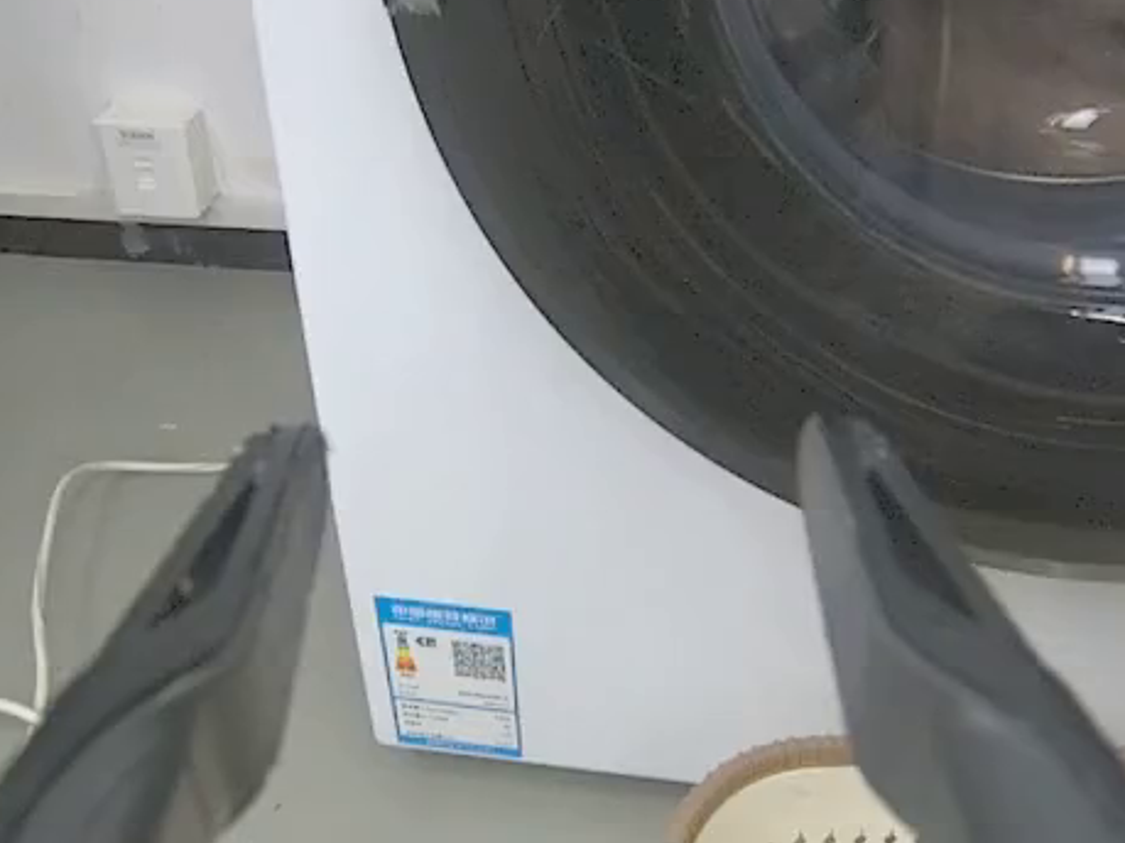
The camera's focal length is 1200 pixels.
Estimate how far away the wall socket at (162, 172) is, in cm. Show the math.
Actual size: about 12.1 cm
Endpoints: (143, 96), (176, 224)
Size in the image = sqrt((176 - 143)^2 + (224 - 96)^2) = 132 px
Depth = focal length * actual size / size in the image = 1200 * 12.1 / 132 = 110.0 cm
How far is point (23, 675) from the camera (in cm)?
74.0
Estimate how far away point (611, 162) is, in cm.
40.0
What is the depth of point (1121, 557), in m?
0.435
